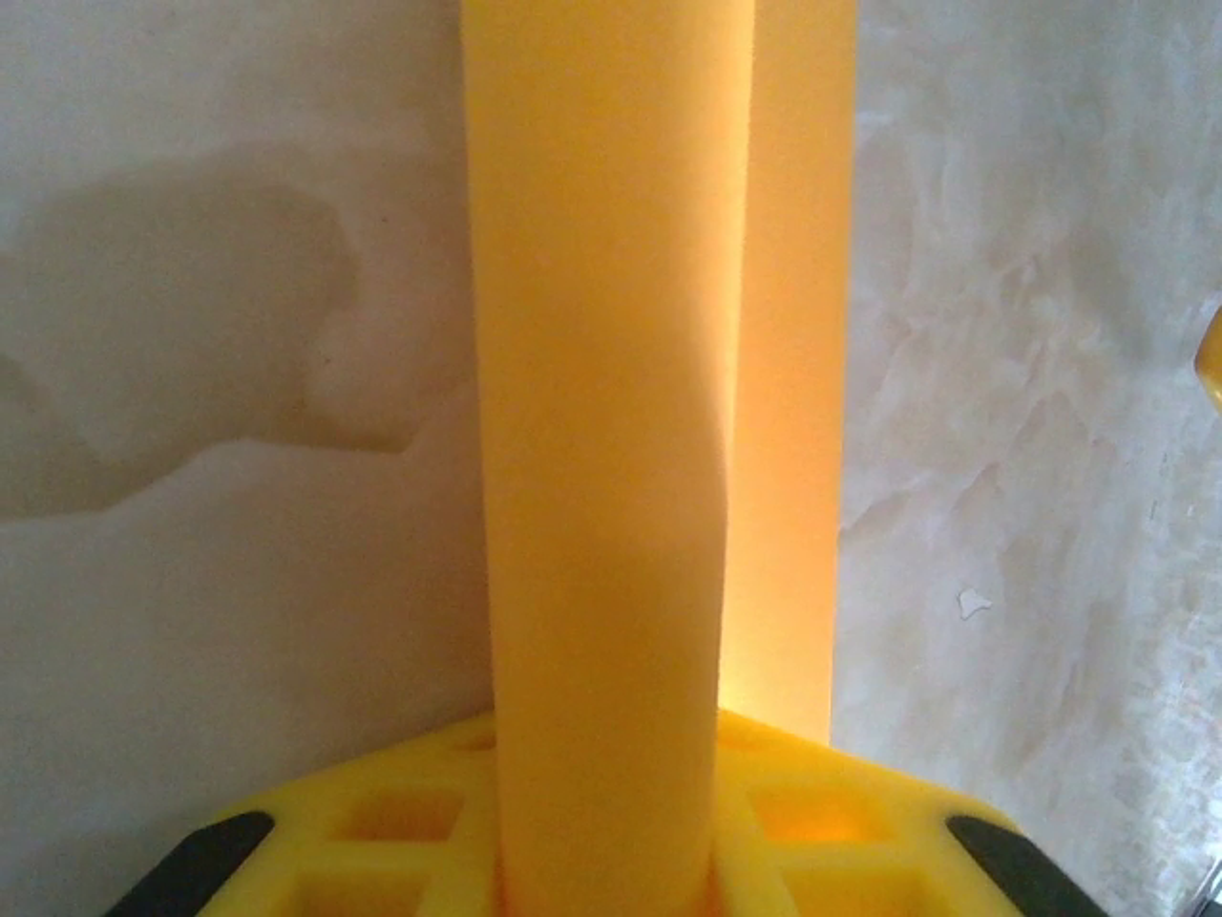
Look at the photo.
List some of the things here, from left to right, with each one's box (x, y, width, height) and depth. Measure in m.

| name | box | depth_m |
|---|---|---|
| yellow object | [720, 0, 135, 741] | 0.117 |
| yellow object | [1195, 309, 27, 102] | 0.149 |

